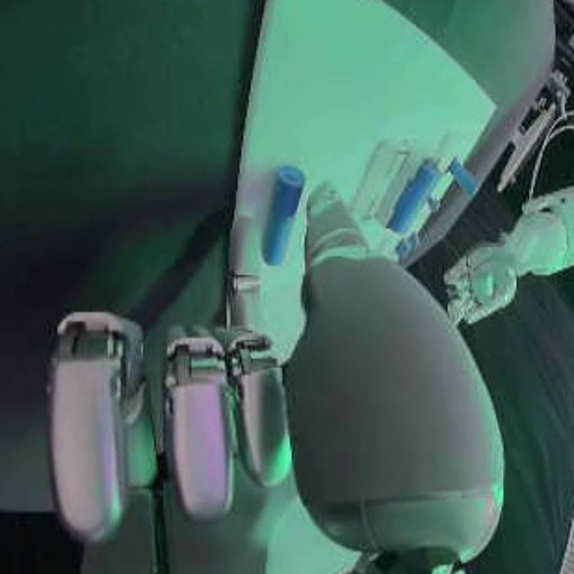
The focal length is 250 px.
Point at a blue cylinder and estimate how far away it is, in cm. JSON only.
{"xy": [288, 181], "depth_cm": 11.7}
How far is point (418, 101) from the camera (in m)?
0.149
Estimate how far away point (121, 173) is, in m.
0.076
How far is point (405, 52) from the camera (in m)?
0.111
